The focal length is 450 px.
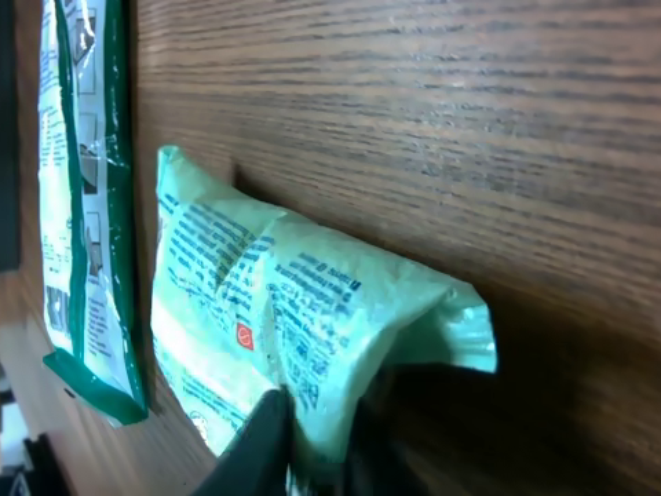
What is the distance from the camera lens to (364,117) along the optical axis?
0.111 m

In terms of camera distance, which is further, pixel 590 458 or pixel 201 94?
pixel 201 94

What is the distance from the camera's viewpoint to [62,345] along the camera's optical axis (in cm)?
28.8

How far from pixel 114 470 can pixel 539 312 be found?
30.0cm

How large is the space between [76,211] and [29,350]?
30.3cm

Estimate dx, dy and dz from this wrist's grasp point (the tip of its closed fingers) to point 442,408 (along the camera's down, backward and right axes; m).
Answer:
(0.002, -0.007, 0.029)

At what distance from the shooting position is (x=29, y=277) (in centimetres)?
43.2

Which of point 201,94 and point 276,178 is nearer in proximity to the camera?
point 276,178

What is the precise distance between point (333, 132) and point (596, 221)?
6.6 cm

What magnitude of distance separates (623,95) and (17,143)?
495mm

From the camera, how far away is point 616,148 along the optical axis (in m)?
0.074

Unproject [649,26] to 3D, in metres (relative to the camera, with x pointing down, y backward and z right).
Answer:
(-0.034, -0.070, 0.049)

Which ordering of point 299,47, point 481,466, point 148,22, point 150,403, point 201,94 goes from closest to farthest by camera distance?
point 481,466, point 299,47, point 201,94, point 148,22, point 150,403

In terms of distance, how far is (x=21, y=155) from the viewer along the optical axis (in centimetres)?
40.8

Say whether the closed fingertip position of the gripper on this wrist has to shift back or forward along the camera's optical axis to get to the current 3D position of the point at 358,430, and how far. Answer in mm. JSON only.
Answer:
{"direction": "back", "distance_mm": 22}

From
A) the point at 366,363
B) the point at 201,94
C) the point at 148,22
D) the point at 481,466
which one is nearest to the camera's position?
the point at 366,363

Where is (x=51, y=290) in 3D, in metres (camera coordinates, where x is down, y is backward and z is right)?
(0.028, -0.285, -0.183)

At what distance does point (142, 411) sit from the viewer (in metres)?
0.226

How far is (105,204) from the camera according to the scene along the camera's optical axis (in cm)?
21.1

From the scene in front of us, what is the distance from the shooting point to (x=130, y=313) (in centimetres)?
21.7

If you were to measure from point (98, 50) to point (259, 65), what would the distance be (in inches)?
4.39

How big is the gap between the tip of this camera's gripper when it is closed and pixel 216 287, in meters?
0.037

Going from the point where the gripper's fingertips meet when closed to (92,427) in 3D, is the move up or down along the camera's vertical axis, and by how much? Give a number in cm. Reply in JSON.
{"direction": "down", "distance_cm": 9.5}

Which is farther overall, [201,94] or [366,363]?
[201,94]

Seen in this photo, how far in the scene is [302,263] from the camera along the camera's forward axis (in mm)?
90

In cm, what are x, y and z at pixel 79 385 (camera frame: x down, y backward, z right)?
(8.6, -27.3, -15.8)
